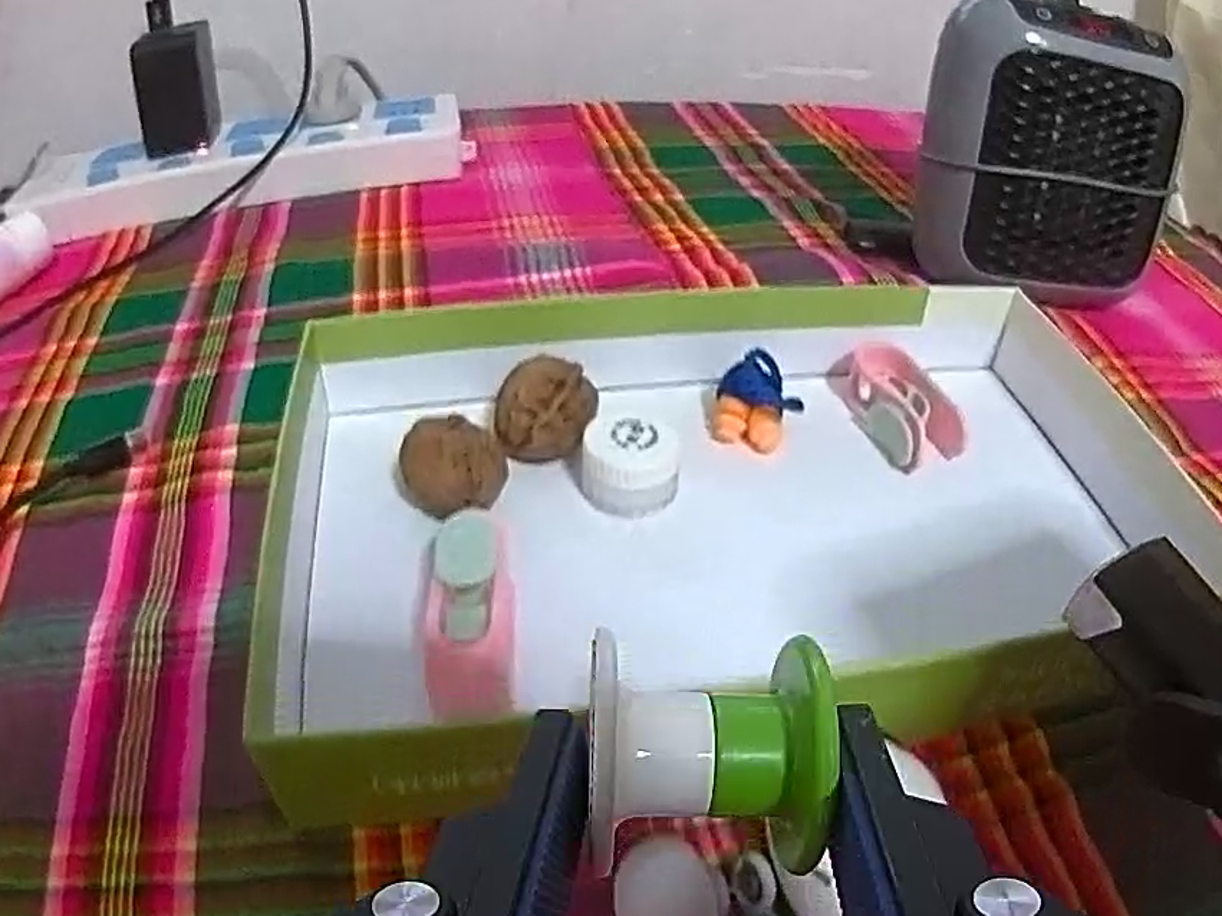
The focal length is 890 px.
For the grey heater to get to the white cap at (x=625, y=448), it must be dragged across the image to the left.
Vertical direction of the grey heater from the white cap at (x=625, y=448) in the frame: up
